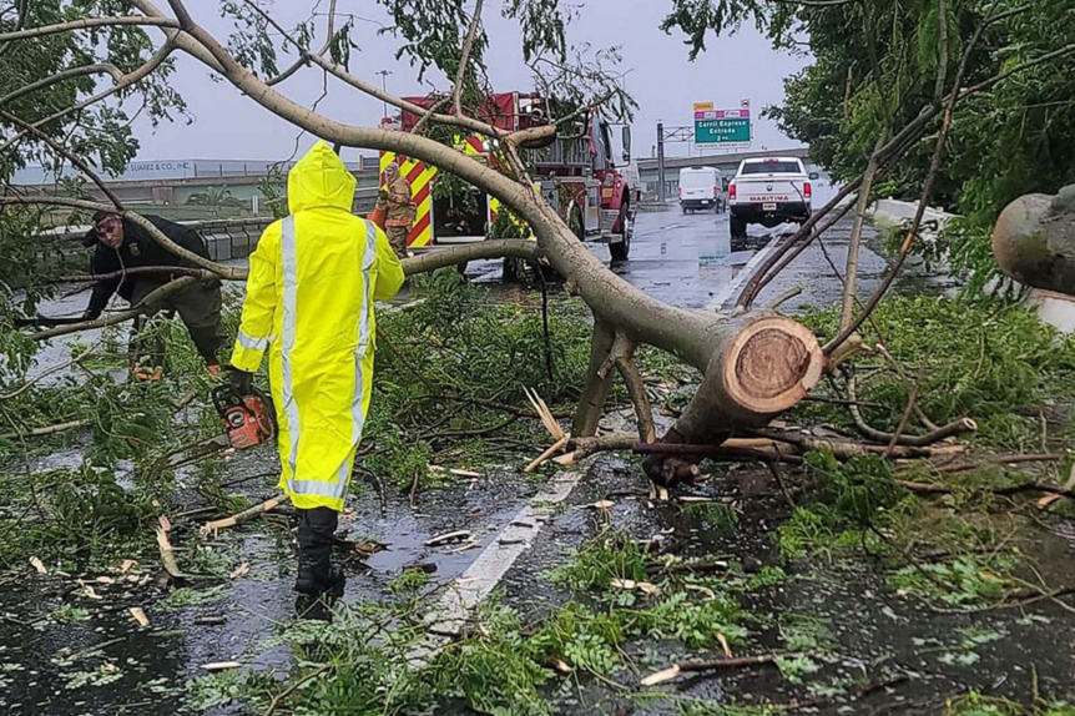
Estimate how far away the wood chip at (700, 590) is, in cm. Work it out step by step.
Edges: (684, 585), (716, 597)
True size ≈ 12.4 cm
Size in pixels = √((716 − 684)² + (597 − 585)²) = 34 px
Focal length ≈ 1070 px
Distance = focal length × true size / size in pixels = 1070 × 12.4 / 34 = 390.2 cm
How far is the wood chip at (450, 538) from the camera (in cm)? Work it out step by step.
Edges: (424, 543), (471, 533)
True size ≈ 20.7 cm
Size in pixels = √((471 − 424)² + (543 − 533)²) = 48 px
Distance = focal length × true size / size in pixels = 1070 × 20.7 / 48 = 461.4 cm
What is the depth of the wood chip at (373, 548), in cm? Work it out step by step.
Edges: (356, 551), (387, 543)
True size ≈ 13.5 cm
Size in pixels = √((387 − 356)² + (551 − 543)²) = 32 px
Distance = focal length × true size / size in pixels = 1070 × 13.5 / 32 = 451.4 cm
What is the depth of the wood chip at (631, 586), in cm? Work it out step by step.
Edges: (610, 582), (658, 589)
True size ≈ 18.1 cm
Size in pixels = √((658 − 610)² + (589 − 582)²) = 49 px
Distance = focal length × true size / size in pixels = 1070 × 18.1 / 49 = 395.2 cm
